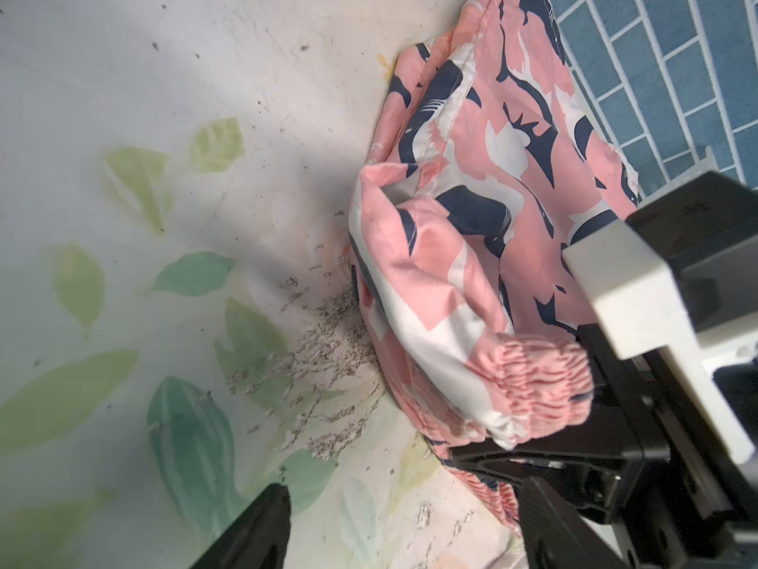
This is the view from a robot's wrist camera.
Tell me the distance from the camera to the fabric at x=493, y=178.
221 mm.
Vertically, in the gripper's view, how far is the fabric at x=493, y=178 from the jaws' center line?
58 mm up.
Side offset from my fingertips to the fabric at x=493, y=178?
59 mm right.
